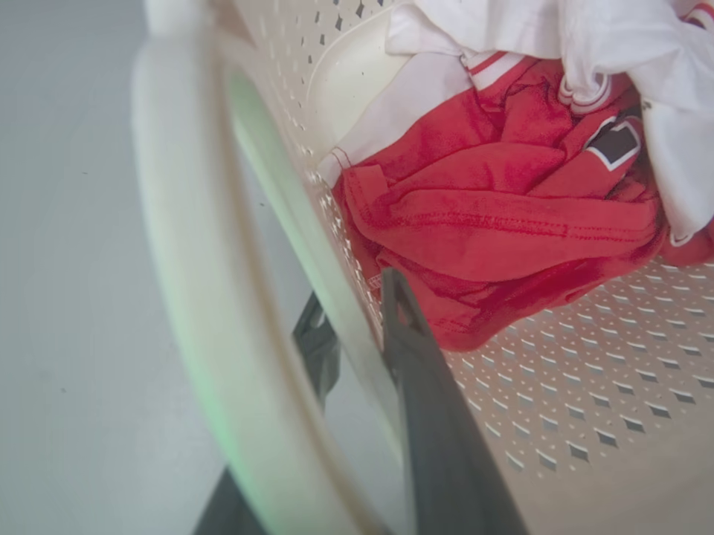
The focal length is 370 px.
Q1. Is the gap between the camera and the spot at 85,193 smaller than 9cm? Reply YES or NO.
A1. NO.

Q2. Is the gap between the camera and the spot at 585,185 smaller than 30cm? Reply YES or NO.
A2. YES.

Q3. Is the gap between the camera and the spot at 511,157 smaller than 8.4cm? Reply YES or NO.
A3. NO.

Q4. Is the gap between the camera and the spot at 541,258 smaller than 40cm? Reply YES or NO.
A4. YES.

